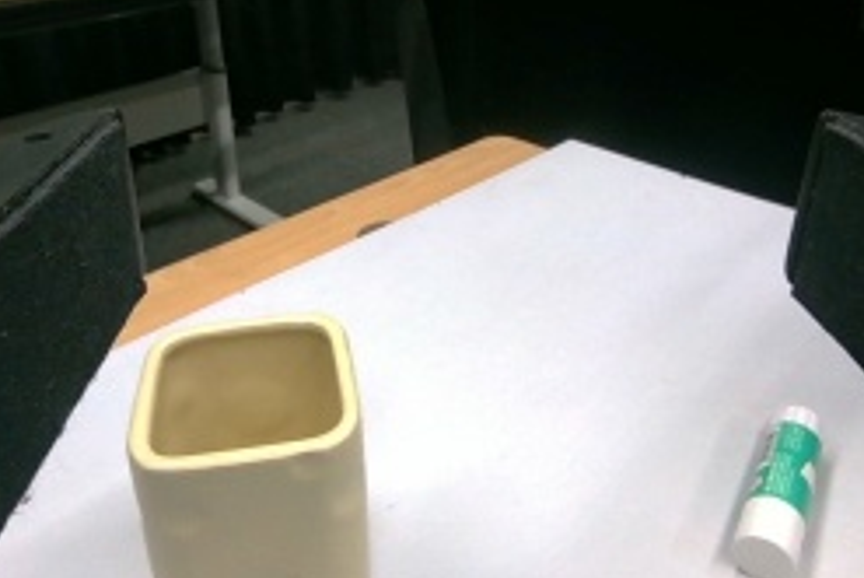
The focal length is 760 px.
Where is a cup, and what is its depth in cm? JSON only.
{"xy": [246, 422], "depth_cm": 33.8}
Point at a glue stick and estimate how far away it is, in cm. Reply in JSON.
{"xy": [781, 492], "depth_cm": 33.9}
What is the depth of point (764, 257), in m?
0.56
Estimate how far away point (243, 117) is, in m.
2.53
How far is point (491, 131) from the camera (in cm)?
169.8
